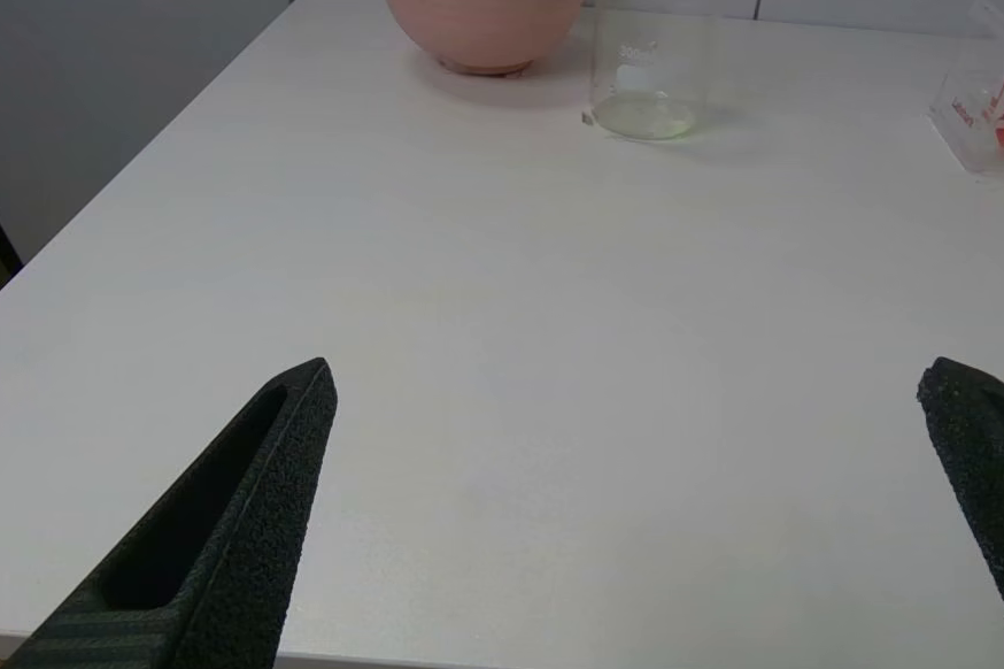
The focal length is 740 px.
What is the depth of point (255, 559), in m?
0.087
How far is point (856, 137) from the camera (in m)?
0.465
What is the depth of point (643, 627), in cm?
23.1
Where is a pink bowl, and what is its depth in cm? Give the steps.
Location: (485, 33)
Opposite edges: (408, 35), (565, 35)
Span in pixels = 565 - 408 = 157 px
Actual span ≈ 10.6 cm
Distance = focal length · actual span / span in pixels = 740 · 10.6 / 157 = 50.0 cm
